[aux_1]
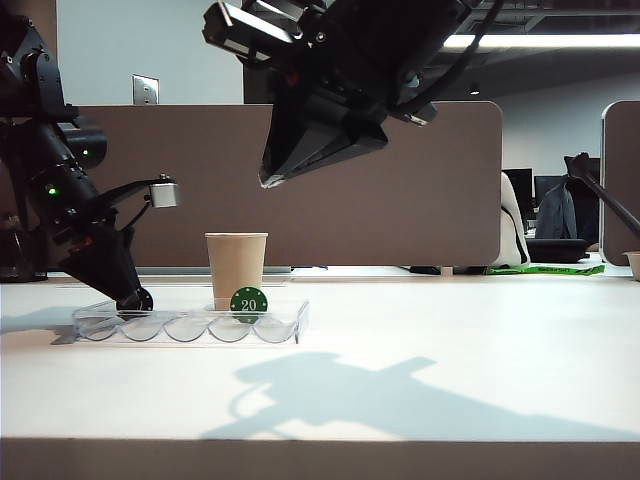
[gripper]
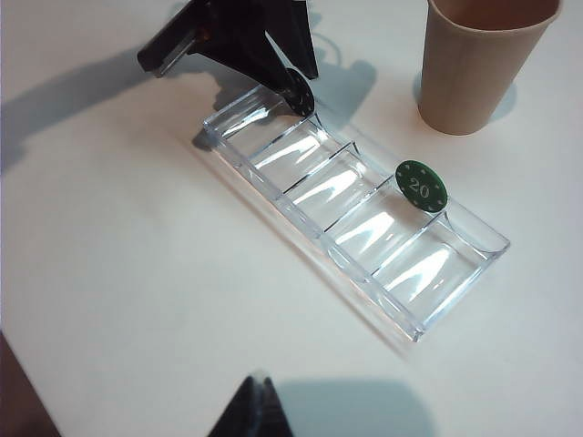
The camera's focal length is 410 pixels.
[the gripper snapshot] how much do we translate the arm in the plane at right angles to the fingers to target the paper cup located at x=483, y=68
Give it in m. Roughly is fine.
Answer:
Getting the TCP in line with the paper cup located at x=483, y=68 takes 0.12 meters to the right and 0.03 meters up.
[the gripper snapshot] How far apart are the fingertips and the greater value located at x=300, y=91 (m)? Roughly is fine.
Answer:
Straight-line range from the fingertips to the greater value located at x=300, y=91: 0.24 meters.
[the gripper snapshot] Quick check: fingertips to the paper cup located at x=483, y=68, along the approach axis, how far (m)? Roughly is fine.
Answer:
The approach-axis offset between the TCP and the paper cup located at x=483, y=68 is 0.20 meters.
